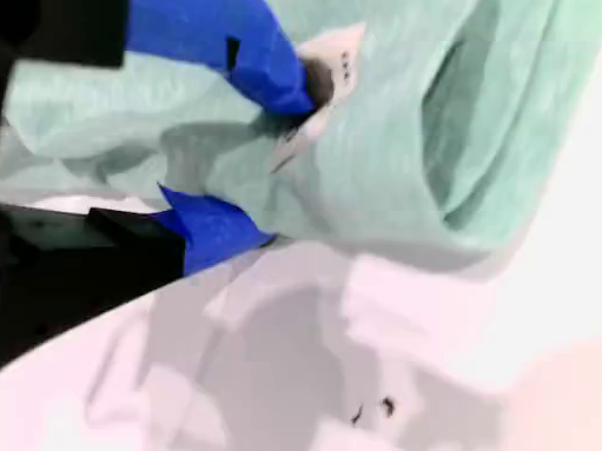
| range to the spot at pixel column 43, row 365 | 0.157 m. |
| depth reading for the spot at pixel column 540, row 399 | 0.078 m. |
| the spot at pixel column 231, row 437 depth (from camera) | 0.113 m. |
